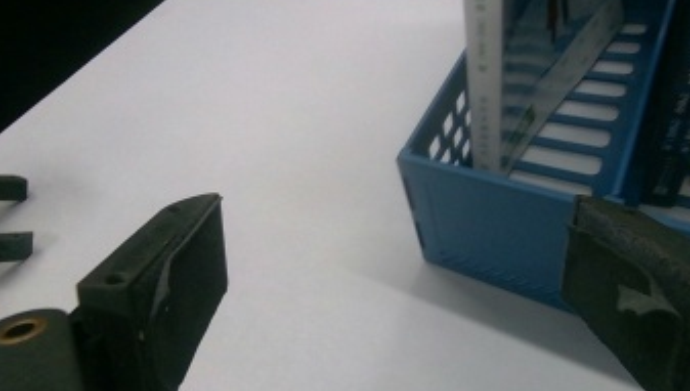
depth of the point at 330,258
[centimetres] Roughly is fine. 28 cm
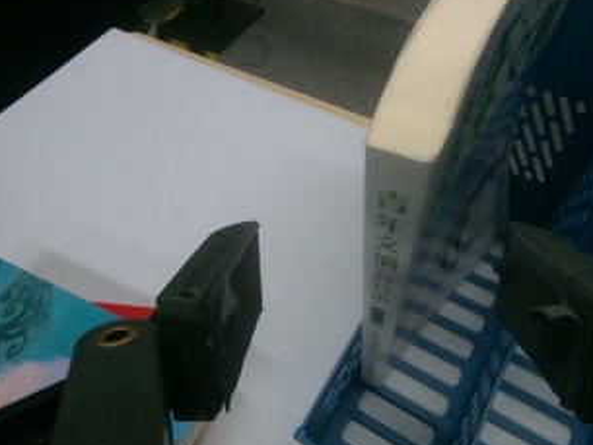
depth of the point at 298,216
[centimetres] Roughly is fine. 40 cm
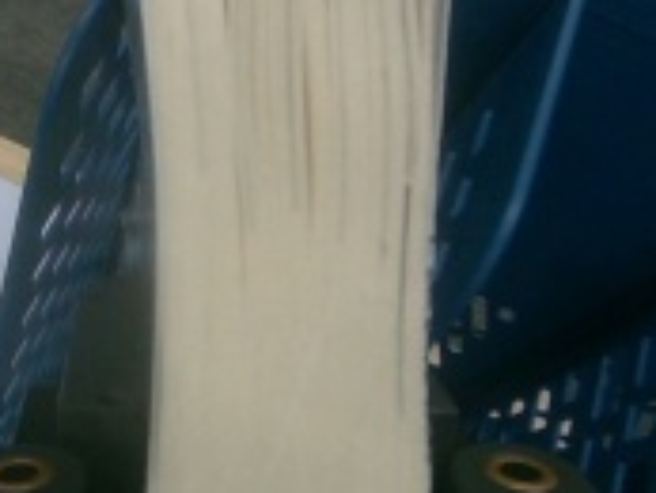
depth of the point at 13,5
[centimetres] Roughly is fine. 119 cm
